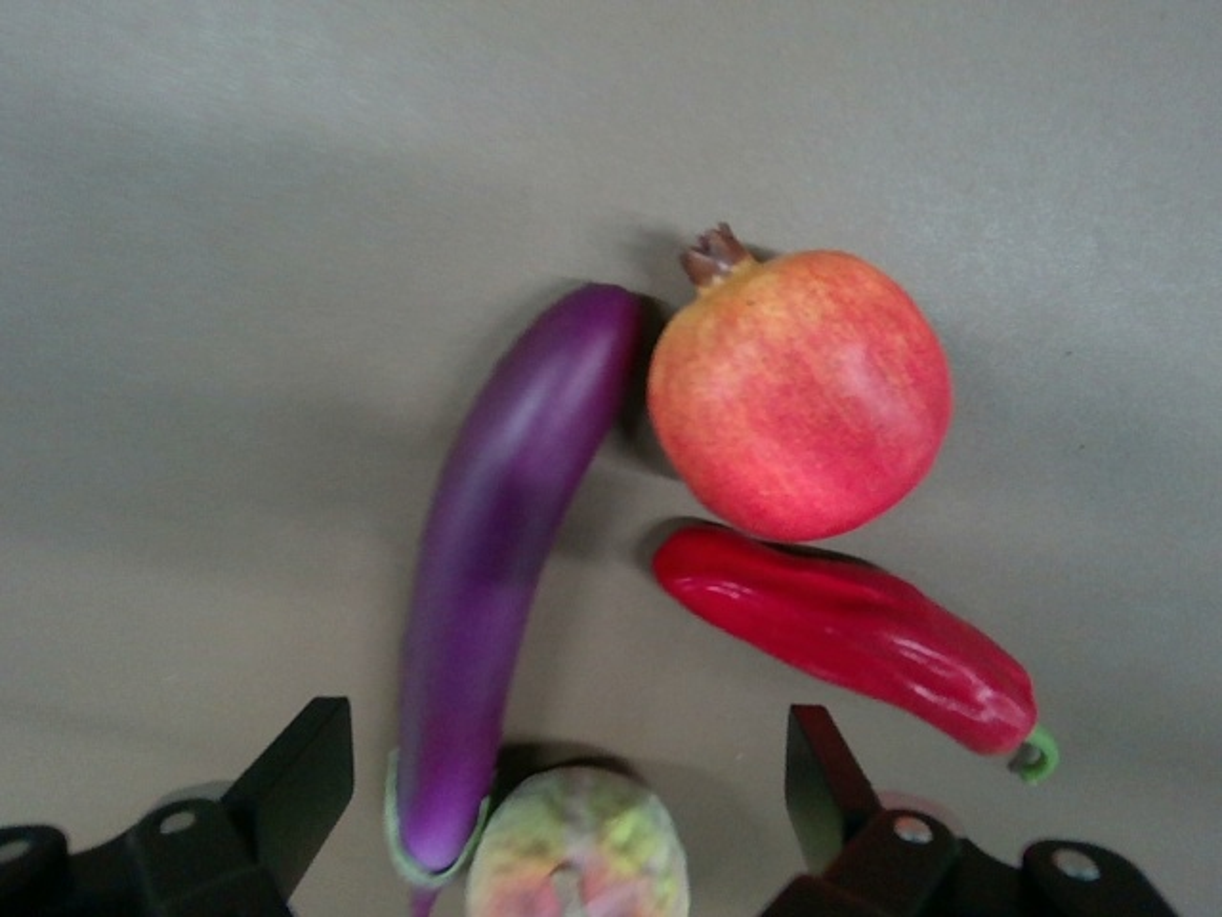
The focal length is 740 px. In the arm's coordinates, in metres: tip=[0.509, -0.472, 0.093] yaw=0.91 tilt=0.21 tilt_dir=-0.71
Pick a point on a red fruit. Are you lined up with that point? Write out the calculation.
Red fruit: pixel (797, 390)
Spot straight below the gripper: (590, 560)
Error right in the picture ≈ 0.053 m
Error up in the picture ≈ 0.073 m
Picture right, in the arm's axes = (cos(yaw), sin(yaw)) = (cos(0.91), sin(0.91)) = (0.614, 0.790)
Picture up, in the arm's axes = (-sin(yaw), cos(yaw)) = (-0.790, 0.614)
Move = error right * picture right + error up * picture up = 0.053 * (0.614, 0.790) + 0.073 * (-0.790, 0.614) = (-0.025, 0.087) m
Goal = tip + move = (0.509, -0.472) + (-0.025, 0.087) = (0.484, -0.385) m
Distance to move = sqrt((-0.025)^2 + 0.087^2) = 0.091 m
Lined up (within 0.02 m)? 0.091 >= 0.02, so no
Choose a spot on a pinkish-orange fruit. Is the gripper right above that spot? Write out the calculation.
Pinkish-orange fruit: pixel (577, 849)
Spot straight below the gripper: (590, 560)
Error right in the picture ≈ -0.003 m
Error up in the picture ≈ -0.079 m
Picture right, in the arm's axes = (cos(yaw), sin(yaw)) = (cos(0.91), sin(0.91)) = (0.614, 0.790)
Picture up, in the arm's axes = (-sin(yaw), cos(yaw)) = (-0.790, 0.614)
Move = error right * picture right + error up * picture up = -0.003 * (0.614, 0.790) + (-0.079) * (-0.790, 0.614) = (0.061, -0.051) m
Goal = tip + move = (0.509, -0.472) + (0.061, -0.051) = (0.570, -0.523) m
Distance to move = sqrt(0.061^2 + (-0.051)^2) = 0.080 m
Lined up (within 0.02 m)? 0.080 >= 0.02, so no
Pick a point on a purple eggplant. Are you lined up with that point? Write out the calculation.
Purple eggplant: pixel (501, 574)
Spot straight below the gripper: (590, 560)
Error right in the picture ≈ -0.024 m
Error up in the picture ≈ 0.012 m
Picture right, in the arm's axes = (cos(yaw), sin(yaw)) = (cos(0.91), sin(0.91)) = (0.614, 0.790)
Picture up, in the arm's axes = (-sin(yaw), cos(yaw)) = (-0.790, 0.614)
Move = error right * picture right + error up * picture up = -0.024 * (0.614, 0.790) + 0.012 * (-0.790, 0.614) = (-0.024, -0.012) m
Goal = tip + move = (0.509, -0.472) + (-0.024, -0.012) = (0.485, -0.484) m
Distance to move = sqrt((-0.024)^2 + (-0.012)^2) = 0.027 m
Lined up (within 0.02 m)? 0.027 >= 0.02, so no
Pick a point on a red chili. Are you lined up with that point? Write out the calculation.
Red chili: pixel (850, 635)
Spot straight below the gripper: (590, 560)
Error right in the picture ≈ 0.083 m
Error up in the picture ≈ -0.013 m
Picture right, in the arm's axes = (cos(yaw), sin(yaw)) = (cos(0.91), sin(0.91)) = (0.614, 0.790)
Picture up, in the arm's axes = (-sin(yaw), cos(yaw)) = (-0.790, 0.614)
Move = error right * picture right + error up * picture up = 0.083 * (0.614, 0.790) + (-0.013) * (-0.790, 0.614) = (0.061, 0.058) m
Goal = tip + move = (0.509, -0.472) + (0.061, 0.058) = (0.570, -0.414) m
Distance to move = sqrt(0.061^2 + 0.058^2) = 0.084 m
Lined up (within 0.02 m)? 0.084 >= 0.02, so no
